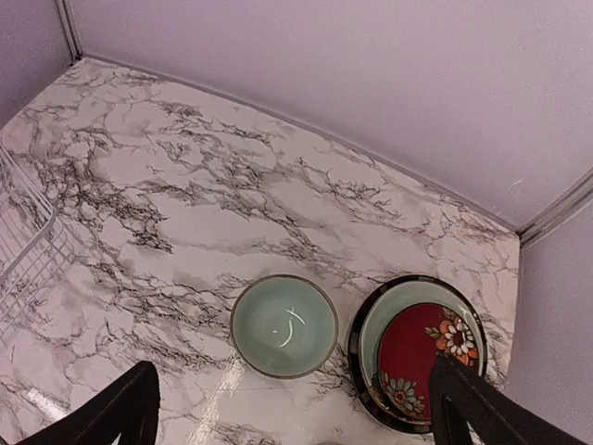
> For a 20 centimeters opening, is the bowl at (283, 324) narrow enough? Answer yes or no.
Yes
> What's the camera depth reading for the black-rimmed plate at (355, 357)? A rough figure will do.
36 centimeters
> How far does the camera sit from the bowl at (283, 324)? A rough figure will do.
37 centimeters
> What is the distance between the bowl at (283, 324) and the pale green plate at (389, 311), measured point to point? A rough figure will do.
14 centimeters
